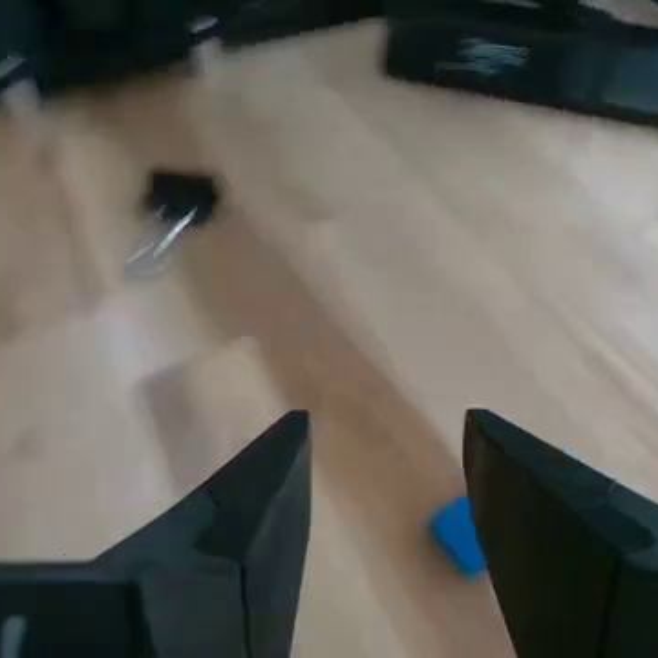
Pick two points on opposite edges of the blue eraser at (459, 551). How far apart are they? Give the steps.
Physical size ~ 2.1 cm
Edge pixels: (447, 504), (466, 578)
Size in pixels = sqrt((466 - 447)**2 + (578 - 504)**2) = 76 px
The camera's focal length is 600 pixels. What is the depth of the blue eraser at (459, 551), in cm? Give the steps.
Distance from the camera = focal length * physical size / size in pixels = 600 * 2.1 / 76 = 16.6 cm
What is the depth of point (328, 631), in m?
0.159
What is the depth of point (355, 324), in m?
0.227
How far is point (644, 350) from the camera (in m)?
0.218
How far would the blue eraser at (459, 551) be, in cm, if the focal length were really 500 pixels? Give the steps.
Distance from the camera = focal length * physical size / size in pixels = 500 * 2.1 / 76 = 13.8 cm
